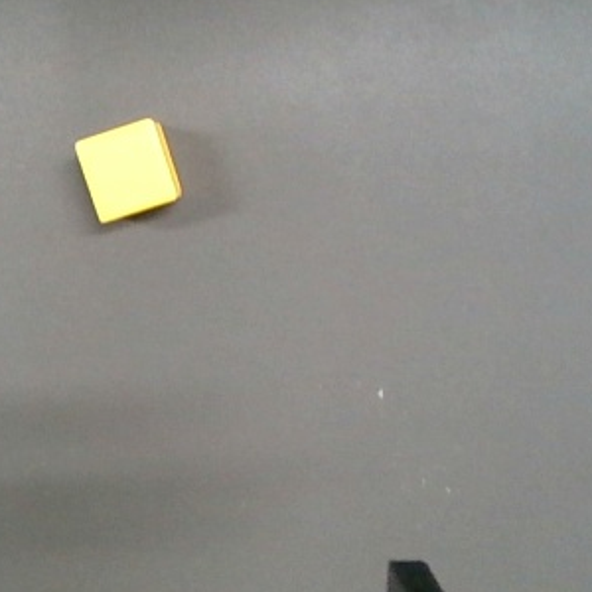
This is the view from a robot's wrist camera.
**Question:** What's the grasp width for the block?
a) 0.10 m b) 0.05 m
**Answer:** b)

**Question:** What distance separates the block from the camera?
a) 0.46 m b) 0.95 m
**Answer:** a)

